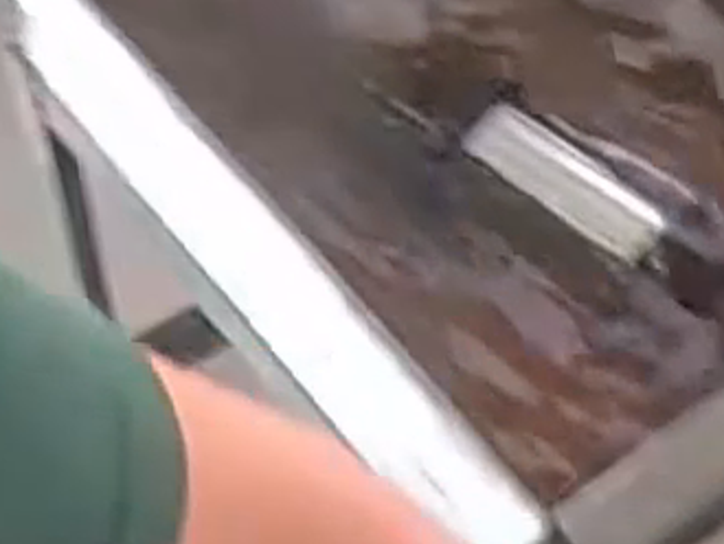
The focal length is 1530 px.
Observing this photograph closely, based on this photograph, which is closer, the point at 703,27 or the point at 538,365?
the point at 538,365

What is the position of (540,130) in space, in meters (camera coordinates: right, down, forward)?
(0.140, -0.110, 1.187)

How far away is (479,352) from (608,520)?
0.655ft

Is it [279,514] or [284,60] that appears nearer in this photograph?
[279,514]

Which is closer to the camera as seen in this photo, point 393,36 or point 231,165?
point 231,165

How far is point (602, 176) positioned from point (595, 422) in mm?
232

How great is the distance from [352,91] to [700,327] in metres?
0.335

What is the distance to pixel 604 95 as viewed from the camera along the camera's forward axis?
1.236 metres

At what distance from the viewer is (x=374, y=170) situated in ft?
3.795

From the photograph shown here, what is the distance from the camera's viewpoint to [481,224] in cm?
114.2

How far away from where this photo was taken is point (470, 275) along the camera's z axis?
1.114 m

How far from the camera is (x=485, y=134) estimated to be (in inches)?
46.47

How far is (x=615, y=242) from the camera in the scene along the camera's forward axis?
1135 millimetres

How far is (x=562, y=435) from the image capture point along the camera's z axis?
3.320 feet

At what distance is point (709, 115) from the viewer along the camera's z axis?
1.204 m

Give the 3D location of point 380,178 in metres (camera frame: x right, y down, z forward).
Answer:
(0.014, -0.070, 1.156)

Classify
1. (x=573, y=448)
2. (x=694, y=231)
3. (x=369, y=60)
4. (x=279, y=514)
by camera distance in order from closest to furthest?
1. (x=279, y=514)
2. (x=573, y=448)
3. (x=694, y=231)
4. (x=369, y=60)

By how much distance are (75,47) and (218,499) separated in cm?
80.3

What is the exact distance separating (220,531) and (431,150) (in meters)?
0.801

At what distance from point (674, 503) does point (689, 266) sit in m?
0.281

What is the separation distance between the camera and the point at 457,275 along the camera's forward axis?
3.654 ft

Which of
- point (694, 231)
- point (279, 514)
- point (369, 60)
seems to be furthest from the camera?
point (369, 60)

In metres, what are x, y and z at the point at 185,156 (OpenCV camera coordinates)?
(-0.123, -0.081, 1.075)
